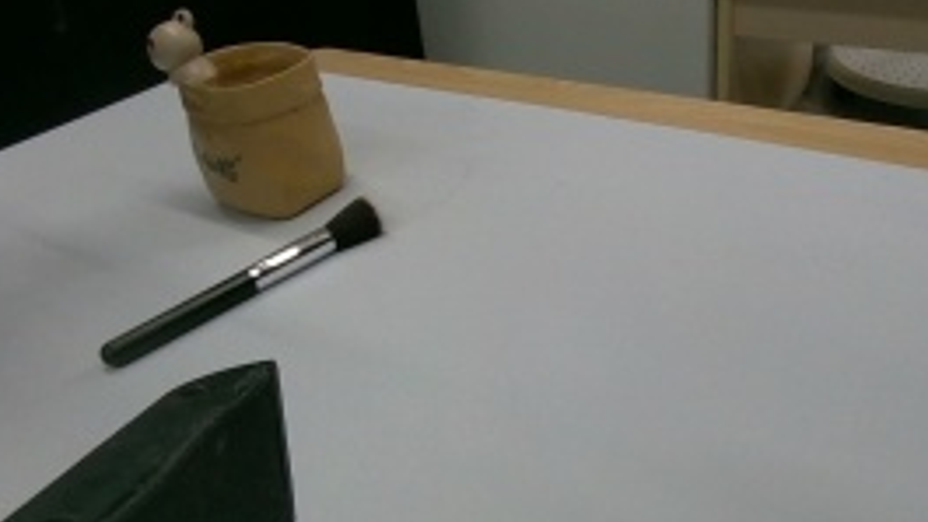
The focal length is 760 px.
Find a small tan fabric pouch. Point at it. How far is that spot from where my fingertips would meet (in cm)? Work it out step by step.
Where the fingertips would meet: pixel (622, 386), depth ≈ 11.2 cm
Small tan fabric pouch: pixel (260, 131), depth ≈ 39.6 cm
Forward = object depth - fingertip depth = 39.6 - 11.2 = 28.4 cm
Right of the fingertips ≈ -16.6 cm
Down from the fingertips ≈ -11.6 cm
Straight-line distance = √(forward² + right² + down²) = √(28.4² + (-16.6)² + (-11.6)²) = 34.9 cm
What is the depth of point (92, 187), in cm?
49.0
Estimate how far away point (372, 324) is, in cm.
34.2
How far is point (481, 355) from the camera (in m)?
0.317
